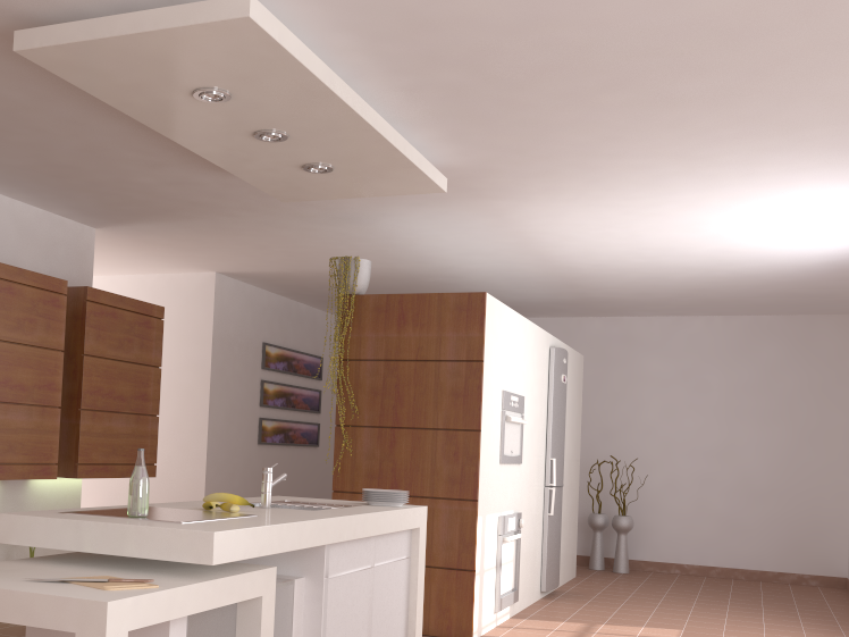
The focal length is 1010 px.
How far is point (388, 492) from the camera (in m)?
4.864
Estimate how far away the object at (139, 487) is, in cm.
340.0
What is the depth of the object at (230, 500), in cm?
393.9
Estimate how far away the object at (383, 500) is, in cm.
487.3
